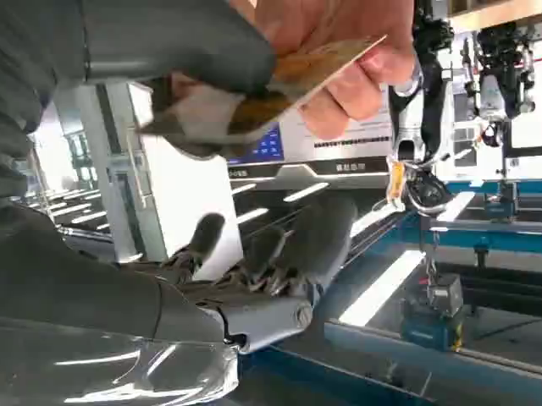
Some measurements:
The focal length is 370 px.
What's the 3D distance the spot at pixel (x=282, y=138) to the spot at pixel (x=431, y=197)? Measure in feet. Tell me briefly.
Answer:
Roughly 20.9 feet.
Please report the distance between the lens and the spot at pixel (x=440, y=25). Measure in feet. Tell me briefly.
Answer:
Looks like 5.9 feet.
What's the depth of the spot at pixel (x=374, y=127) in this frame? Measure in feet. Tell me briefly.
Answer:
Around 23.0 feet.
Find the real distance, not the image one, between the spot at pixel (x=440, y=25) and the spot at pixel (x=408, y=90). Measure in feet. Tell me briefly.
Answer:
1.8 feet or so.
